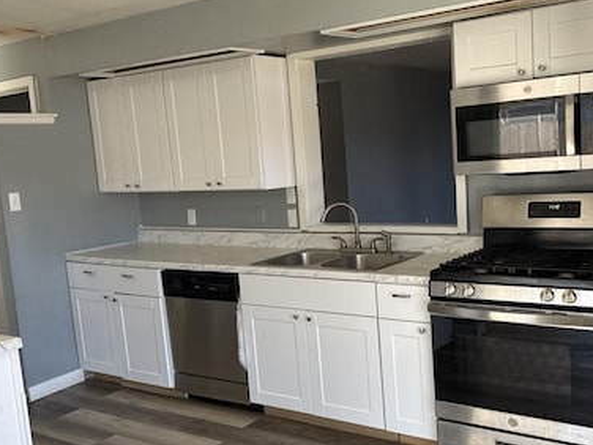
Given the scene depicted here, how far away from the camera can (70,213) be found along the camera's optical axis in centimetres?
493

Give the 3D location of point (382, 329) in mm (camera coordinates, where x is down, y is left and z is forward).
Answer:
(511, -413, 3307)

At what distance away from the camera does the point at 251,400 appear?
3941mm

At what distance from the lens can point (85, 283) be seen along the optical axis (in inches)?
186

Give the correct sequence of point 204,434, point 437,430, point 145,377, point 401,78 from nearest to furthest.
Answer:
point 437,430
point 204,434
point 145,377
point 401,78

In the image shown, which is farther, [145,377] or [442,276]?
[145,377]

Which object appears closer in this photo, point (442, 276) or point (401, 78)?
point (442, 276)

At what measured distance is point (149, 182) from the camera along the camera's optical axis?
4784mm

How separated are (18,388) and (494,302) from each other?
1845 millimetres

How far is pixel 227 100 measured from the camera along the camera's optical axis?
4.24 meters

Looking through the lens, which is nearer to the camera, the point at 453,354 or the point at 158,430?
the point at 453,354

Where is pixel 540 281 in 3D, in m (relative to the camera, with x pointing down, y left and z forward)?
(0.23, -0.96, 2.67)

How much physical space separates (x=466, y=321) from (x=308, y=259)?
1.40 meters

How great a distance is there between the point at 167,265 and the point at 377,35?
1788 mm

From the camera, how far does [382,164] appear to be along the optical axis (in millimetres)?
5588

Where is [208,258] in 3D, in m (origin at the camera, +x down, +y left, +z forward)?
(0.22, 0.52, 4.27)

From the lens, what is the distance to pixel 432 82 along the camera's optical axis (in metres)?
5.02

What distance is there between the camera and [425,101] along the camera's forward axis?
17.3ft

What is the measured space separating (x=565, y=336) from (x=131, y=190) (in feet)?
10.5

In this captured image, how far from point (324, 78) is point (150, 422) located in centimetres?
243

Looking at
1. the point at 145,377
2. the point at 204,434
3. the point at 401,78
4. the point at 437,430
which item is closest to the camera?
the point at 437,430

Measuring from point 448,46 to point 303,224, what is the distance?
1392 millimetres

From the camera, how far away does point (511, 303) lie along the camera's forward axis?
2759 millimetres
